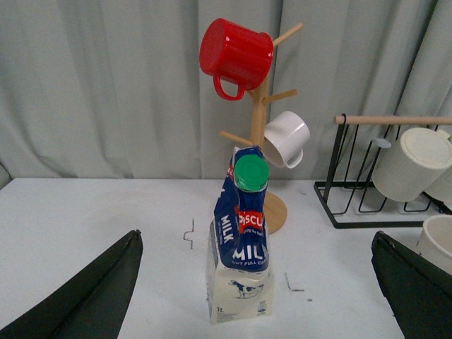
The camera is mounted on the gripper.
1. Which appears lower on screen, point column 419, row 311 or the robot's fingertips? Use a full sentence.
In the 2D image, point column 419, row 311 appears lower than the robot's fingertips.
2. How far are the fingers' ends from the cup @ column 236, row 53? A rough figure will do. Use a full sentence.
The cup @ column 236, row 53 lies roughly 27 centimeters from the fingertips.
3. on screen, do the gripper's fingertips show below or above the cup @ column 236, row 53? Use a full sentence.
The gripper's fingertips appear below the cup @ column 236, row 53 in the frame.
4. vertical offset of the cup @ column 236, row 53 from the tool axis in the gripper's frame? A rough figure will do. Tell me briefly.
It's 3 centimeters up.
